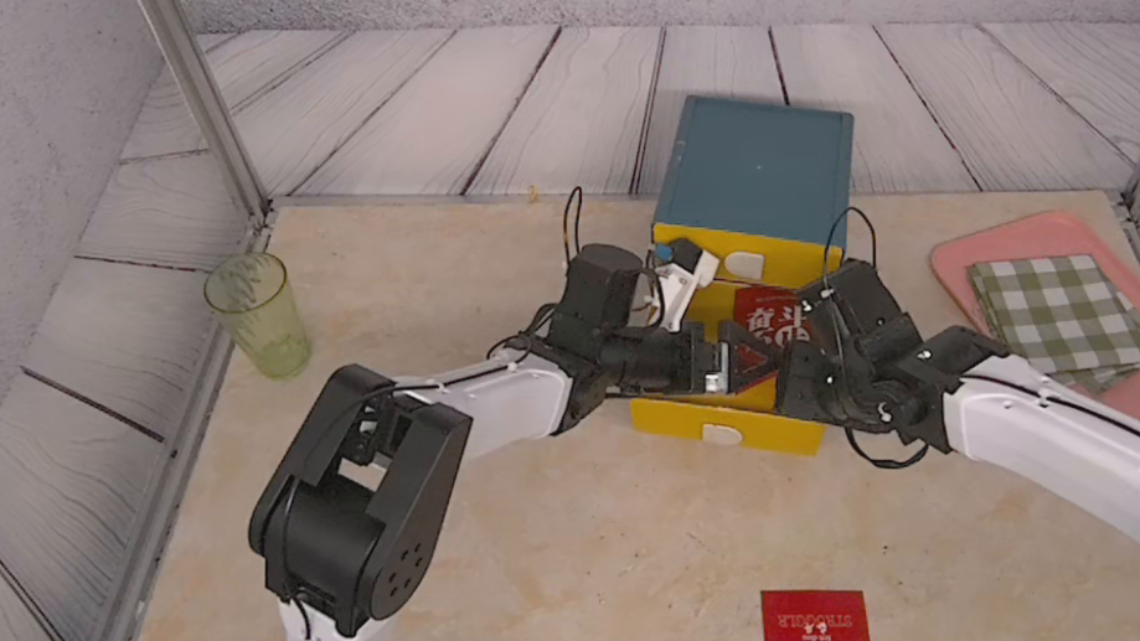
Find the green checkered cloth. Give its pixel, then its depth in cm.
(1067, 314), 109.5 cm
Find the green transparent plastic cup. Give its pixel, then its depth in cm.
(279, 349), 103.6 cm
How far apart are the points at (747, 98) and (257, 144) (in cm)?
62.8
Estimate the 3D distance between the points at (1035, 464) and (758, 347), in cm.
32.8
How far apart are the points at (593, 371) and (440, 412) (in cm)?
22.0
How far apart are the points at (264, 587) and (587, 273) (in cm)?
34.3
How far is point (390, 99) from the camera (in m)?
1.16
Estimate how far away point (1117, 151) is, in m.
1.23
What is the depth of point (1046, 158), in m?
1.23
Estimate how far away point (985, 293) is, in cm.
111.4
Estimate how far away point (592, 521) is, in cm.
94.1
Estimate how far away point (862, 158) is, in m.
1.23
